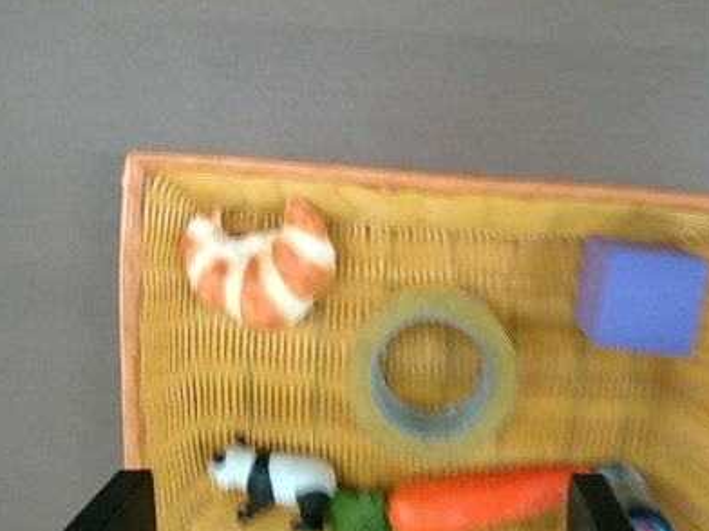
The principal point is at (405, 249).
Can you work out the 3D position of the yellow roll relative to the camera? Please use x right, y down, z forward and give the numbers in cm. [-0.6, 11.4, 46.0]
